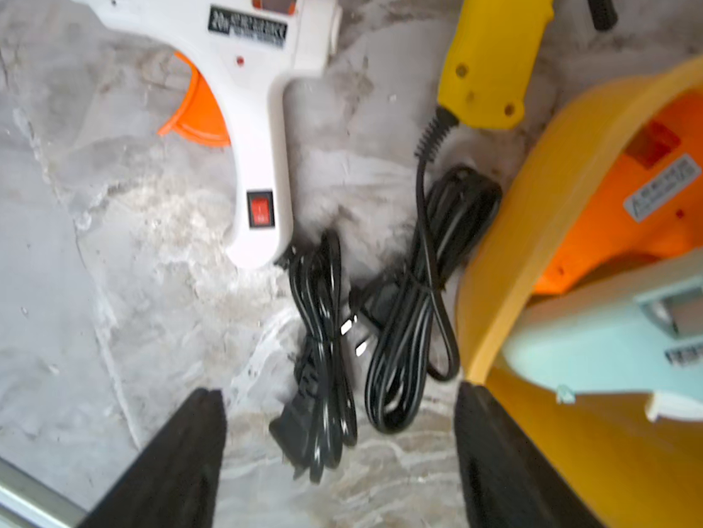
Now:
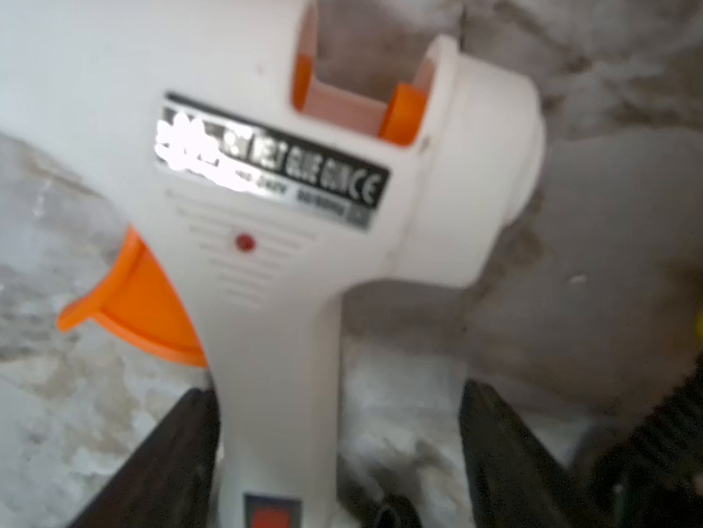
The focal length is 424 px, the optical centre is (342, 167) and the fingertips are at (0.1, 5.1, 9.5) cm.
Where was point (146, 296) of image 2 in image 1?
[199, 109]
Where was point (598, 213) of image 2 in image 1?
[392, 63]
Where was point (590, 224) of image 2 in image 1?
[390, 69]
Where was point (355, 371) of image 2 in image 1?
[301, 164]
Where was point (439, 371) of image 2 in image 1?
[341, 160]
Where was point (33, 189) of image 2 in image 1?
[142, 91]
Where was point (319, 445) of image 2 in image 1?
[278, 170]
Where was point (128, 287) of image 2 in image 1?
[191, 106]
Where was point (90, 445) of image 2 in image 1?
[169, 242]
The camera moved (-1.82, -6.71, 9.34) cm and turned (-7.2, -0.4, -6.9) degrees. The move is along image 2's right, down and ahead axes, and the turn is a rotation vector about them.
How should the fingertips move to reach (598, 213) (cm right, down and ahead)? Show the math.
Match in image 1: (392, 63)
Lens distortion: small, but non-square pixels can throw off triangulation
Estimated depth ≈ 7.7 cm
Right of the camera = (x - centre x) · depth / focal length = (598 - 342) · 7.7 / 424 = 4.6 cm
Down from the camera = (y - centre y) · depth / focal length = (213 - 167) · 7.7 / 424 = 0.8 cm
Offset = (right, down, depth) - fingertips = (4.6, 0.8, 7.7) - (0.1, 5.1, 9.5) = (4.5, -4.3, -1.8) cm
Would closing now pinch that exact spot? no
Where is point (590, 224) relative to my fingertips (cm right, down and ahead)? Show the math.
Match in image 1: (390, 69)
Lens distortion: small, but non-square pixels can throw off triangulation
Estimated depth ≈ 7.8 cm
Right of the camera = (x - centre x) · depth / focal length = (590 - 342) · 7.8 / 424 = 4.6 cm
Down from the camera = (y - centre y) · depth / focal length = (224 - 167) · 7.8 / 424 = 1.0 cm
Offset = (right, down, depth) - fingertips = (4.6, 1.0, 7.8) - (0.1, 5.1, 9.5) = (4.5, -4.1, -1.7) cm
Would closing now pinch that exact spot? no
